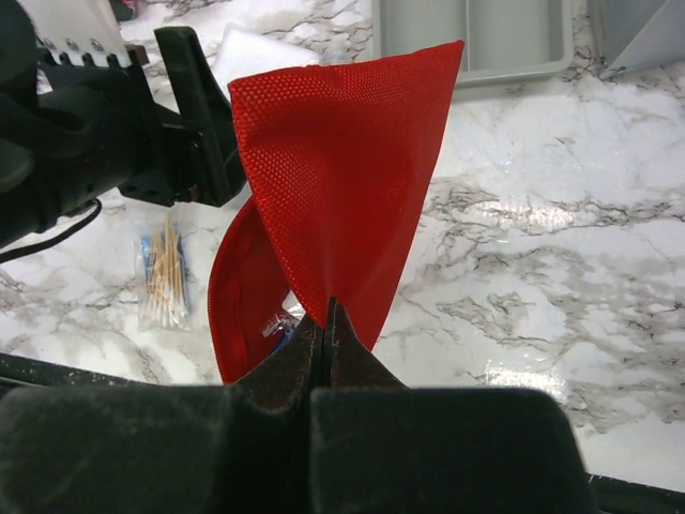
In this photo, does the surface at (328, 118) lie less than 3 inches from the point the shot was taken from? No.
The surface at (106, 329) and the surface at (502, 407): which is further from the camera? The surface at (106, 329).
State how much farther from the camera the surface at (485, 322) is than the surface at (49, 434). 12 inches.
What's the spatial distance between the surface at (485, 322) and the surface at (179, 155)? 10 inches.
What is the true 3D distance from the surface at (323, 208) to the surface at (106, 329)? 16 inches.
Estimate how far from the lens the surface at (323, 208) is. 5 inches.
Please compute the straight-line distance between the surface at (49, 434) and the surface at (328, 118). 4 inches.
For this image, determine the depth of the surface at (179, 155). 10 inches.
